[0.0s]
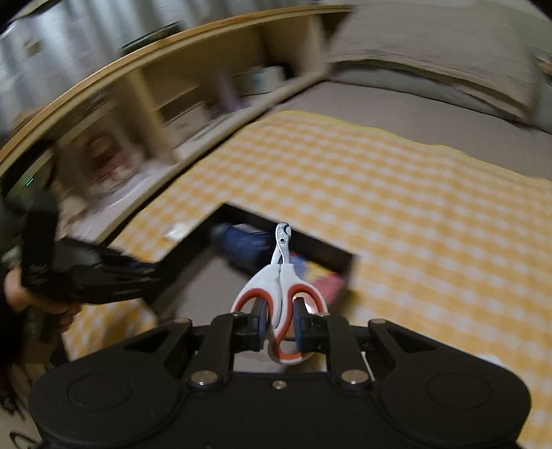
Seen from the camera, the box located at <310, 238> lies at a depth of two hundred eighty-nine millimetres.
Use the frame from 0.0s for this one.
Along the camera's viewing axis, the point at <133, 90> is four hundred eleven millimetres out.
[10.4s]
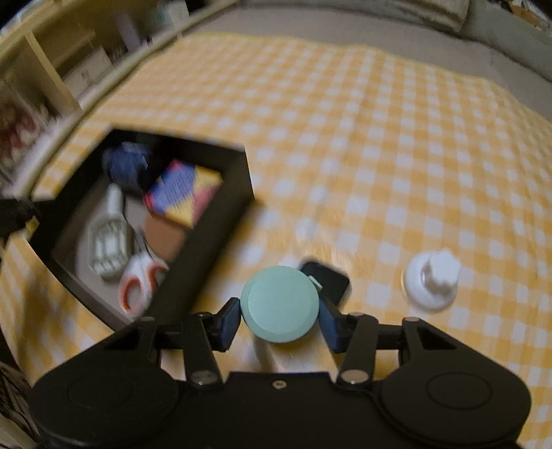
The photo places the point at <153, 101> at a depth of three hundred sixty-six millimetres.
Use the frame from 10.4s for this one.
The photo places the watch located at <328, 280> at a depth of two hundred four millimetres.
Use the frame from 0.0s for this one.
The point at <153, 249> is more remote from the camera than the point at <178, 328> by three hundred twenty-six millimetres.
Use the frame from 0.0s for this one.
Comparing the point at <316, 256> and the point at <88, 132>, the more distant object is the point at <88, 132>.
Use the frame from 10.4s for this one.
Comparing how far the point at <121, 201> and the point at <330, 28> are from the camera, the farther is the point at <330, 28>.
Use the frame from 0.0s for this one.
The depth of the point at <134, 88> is four hundred three millimetres.
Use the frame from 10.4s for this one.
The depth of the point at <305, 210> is two hundred forty-seven millimetres.
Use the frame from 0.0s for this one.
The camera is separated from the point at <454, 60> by four hundred eighty-five millimetres.
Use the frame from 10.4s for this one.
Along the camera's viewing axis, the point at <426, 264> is one hundred seventy-five millimetres out.
